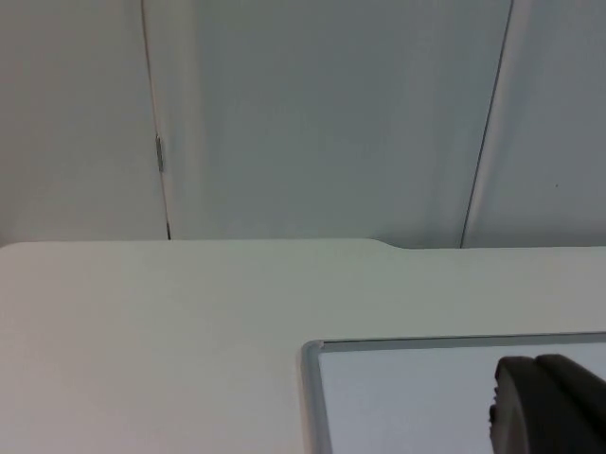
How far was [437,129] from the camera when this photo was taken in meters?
0.72

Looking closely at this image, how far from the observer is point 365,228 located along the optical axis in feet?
2.61

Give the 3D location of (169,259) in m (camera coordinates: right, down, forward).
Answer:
(-0.171, 0.027, 0.731)

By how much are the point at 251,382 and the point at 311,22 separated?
0.38 m

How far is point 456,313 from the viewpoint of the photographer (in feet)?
2.15

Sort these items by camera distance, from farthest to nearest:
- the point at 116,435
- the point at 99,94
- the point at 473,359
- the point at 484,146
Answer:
the point at 484,146
the point at 99,94
the point at 473,359
the point at 116,435

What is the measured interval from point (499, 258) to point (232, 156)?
0.37m

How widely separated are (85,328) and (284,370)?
21.5 centimetres

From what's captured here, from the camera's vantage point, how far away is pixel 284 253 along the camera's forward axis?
75.5cm

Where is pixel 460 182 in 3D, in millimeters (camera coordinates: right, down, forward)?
(203, -74, 767)

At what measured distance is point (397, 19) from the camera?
63.6cm

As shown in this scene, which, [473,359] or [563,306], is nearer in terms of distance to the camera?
[473,359]

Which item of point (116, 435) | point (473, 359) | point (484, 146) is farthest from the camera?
point (484, 146)

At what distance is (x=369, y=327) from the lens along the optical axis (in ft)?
2.05

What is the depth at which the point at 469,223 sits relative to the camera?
2.640 feet

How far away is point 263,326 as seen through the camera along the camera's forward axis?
2.031 ft

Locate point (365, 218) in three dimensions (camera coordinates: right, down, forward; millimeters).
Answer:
(81, -27, 785)

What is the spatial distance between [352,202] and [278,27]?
0.807 ft

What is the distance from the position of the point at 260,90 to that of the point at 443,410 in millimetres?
398

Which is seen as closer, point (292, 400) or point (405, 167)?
point (292, 400)

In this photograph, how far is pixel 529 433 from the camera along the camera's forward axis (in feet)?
0.30

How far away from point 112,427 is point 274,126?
14.92 inches

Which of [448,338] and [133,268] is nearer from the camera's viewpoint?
[448,338]
